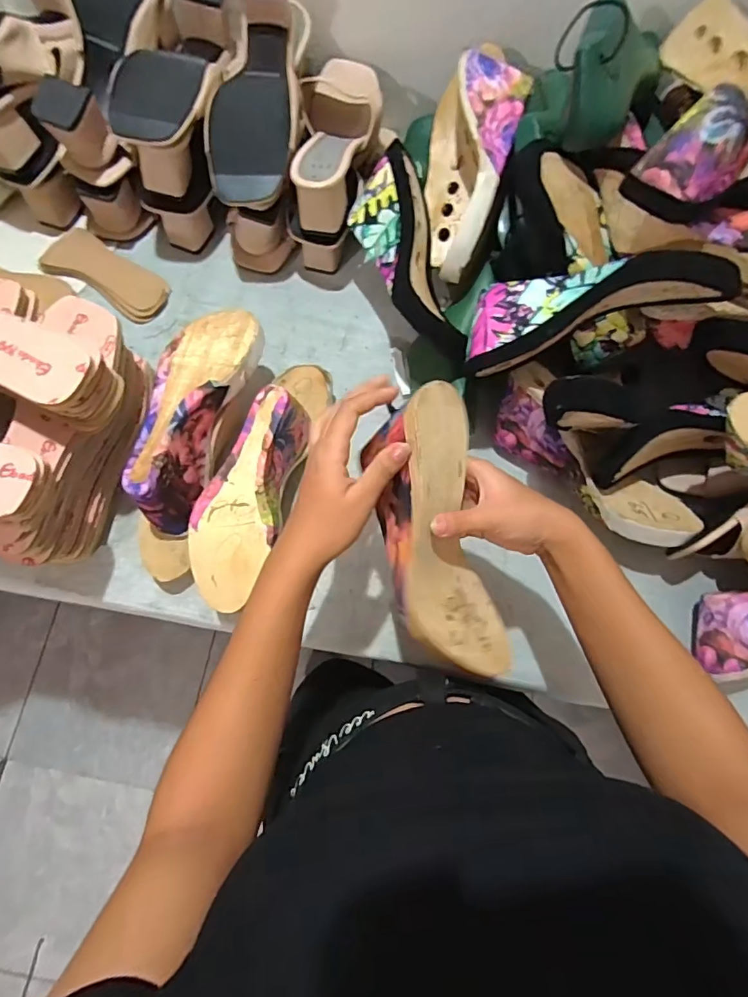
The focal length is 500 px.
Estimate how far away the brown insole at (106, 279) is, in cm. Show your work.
Edges: (51, 243), (164, 307)
Physical size parallel to the image plane ≈ 16.4 cm
Apparent size = √((164 − 51)² + (307 − 243)²) = 130 px
Distance from the camera = focal length × physical size / apparent size = 500 × 16.4 / 130 = 63.1 cm
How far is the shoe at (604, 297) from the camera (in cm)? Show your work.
Edges: (468, 336), (733, 254)
Physical size parallel to the image plane ≈ 25.4 cm
Apparent size = √((733 − 468)² + (336 − 254)²) = 277 px
Distance from the camera = focal length × physical size / apparent size = 500 × 25.4 / 277 = 45.8 cm
